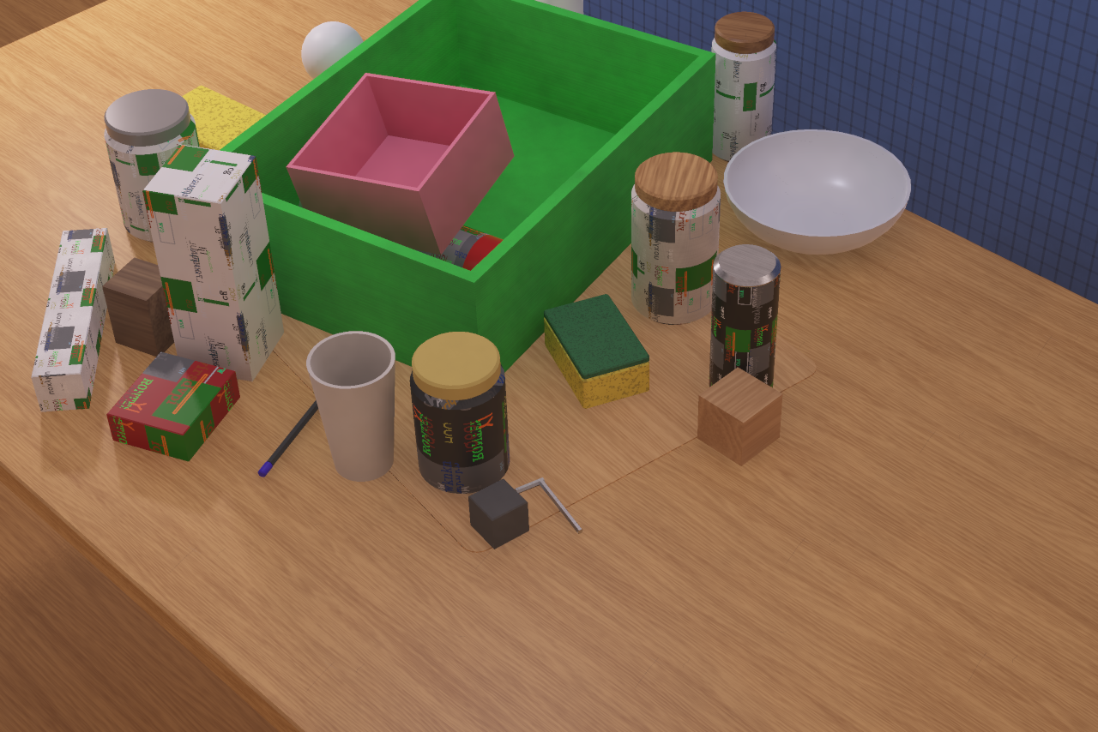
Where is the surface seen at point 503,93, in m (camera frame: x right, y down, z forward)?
(-0.047, -0.278, 1.876)

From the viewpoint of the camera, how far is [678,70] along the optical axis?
68.19 inches

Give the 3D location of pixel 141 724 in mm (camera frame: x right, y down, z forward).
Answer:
(-461, 406, 2079)

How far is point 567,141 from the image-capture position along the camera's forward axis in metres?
1.815

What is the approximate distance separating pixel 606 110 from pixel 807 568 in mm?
607

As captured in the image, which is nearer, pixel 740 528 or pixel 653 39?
pixel 740 528

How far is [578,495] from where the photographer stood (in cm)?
144.4

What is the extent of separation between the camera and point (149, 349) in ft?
5.208

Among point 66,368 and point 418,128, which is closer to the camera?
point 66,368

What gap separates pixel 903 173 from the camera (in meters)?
1.681

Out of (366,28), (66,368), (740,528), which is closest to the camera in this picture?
(740,528)

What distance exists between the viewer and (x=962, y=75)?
1824 millimetres

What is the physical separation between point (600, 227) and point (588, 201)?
0.043 meters

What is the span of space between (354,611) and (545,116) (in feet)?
2.199

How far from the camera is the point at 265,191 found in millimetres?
1672

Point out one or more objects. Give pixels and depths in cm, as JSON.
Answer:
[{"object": "jar", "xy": [460, 412], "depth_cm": 138.5}, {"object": "box", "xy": [173, 406], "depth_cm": 149.3}]

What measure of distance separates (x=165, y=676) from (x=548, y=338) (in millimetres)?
816

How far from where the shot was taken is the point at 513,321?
154.0cm
